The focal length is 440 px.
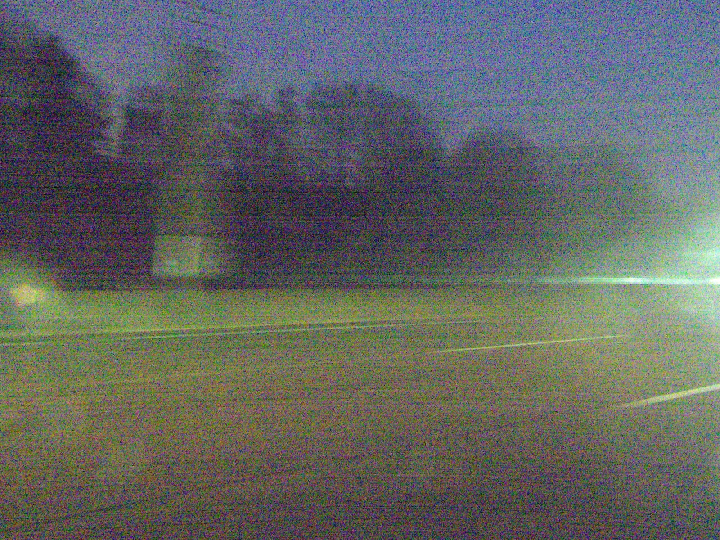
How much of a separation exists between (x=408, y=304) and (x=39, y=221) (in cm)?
3450

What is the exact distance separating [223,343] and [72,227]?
33950 mm

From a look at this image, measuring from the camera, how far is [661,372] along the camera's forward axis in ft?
21.5

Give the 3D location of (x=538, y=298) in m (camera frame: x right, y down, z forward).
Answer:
(6.97, 1.06, 16.80)

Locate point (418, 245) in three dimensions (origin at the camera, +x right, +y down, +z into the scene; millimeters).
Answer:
(6699, -2646, 49998)

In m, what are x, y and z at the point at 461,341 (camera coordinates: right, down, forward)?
(2.09, 1.42, 8.98)

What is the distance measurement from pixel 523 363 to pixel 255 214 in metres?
39.3

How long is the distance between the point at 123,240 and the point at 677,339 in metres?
38.1

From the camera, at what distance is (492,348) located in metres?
8.51

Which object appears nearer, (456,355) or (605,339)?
(456,355)

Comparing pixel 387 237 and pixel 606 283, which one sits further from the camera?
pixel 387 237

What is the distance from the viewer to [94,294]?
10.5 metres

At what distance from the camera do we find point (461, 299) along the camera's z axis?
15179mm

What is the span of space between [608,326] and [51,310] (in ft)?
43.3

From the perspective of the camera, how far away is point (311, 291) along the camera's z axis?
504 inches

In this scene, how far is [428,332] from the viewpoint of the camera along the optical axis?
1028 centimetres

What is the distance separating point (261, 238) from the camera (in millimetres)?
43592

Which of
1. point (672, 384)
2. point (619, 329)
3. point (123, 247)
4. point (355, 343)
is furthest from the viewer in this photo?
point (123, 247)

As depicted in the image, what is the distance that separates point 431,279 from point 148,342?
33.4 feet

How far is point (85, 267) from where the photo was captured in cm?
3306

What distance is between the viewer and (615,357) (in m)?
7.67

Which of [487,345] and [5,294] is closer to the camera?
[487,345]

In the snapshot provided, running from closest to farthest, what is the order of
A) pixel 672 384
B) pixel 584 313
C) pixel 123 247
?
pixel 672 384 < pixel 584 313 < pixel 123 247
